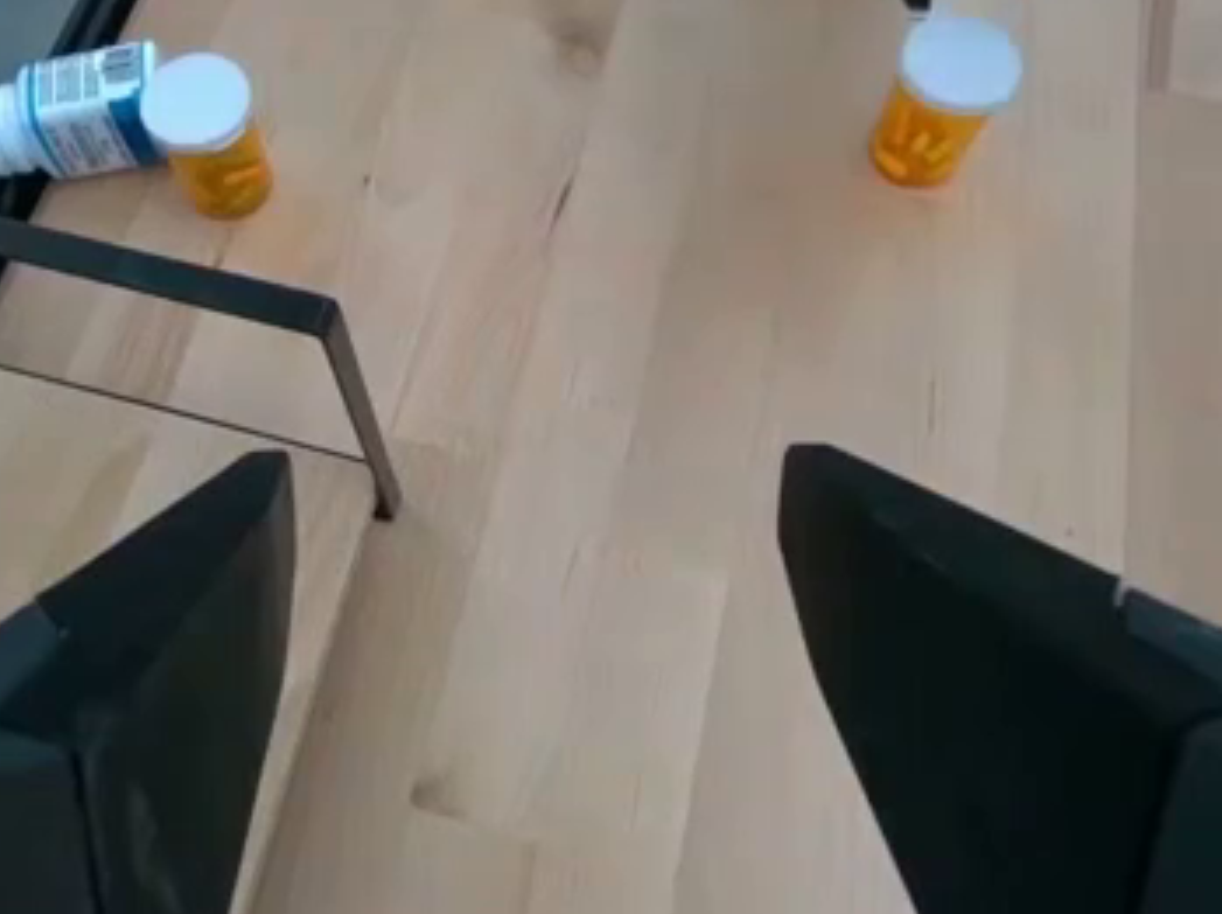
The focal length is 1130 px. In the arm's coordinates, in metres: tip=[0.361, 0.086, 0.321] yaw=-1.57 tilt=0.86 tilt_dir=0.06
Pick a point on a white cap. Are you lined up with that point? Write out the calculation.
White cap: pixel (940, 99)
Going straight down, the gripper lands at: (542, 803)
Offset right in the picture ≈ 0.164 m
Offset up in the picture ≈ 0.243 m
Picture right, in the arm's axes = (cos(yaw), sin(yaw)) = (cos(-1.57), sin(-1.57)) = (0.001, -1.000)
Picture up, in the arm's axes = (-sin(yaw), cos(yaw)) = (1.000, 0.001)
Move = offset right × picture right + offset up × picture up = 0.164 × (0.001, -1.000) + 0.243 × (1.000, 0.001) = (0.243, -0.164) m
Goal = tip + move = (0.361, 0.086) + (0.243, -0.164) = (0.604, -0.078) m
Distance to move = √(0.243² + (-0.164)²) = 0.293 m
Lined up (within 0.02 m)? 0.293 ≥ 0.02, so no
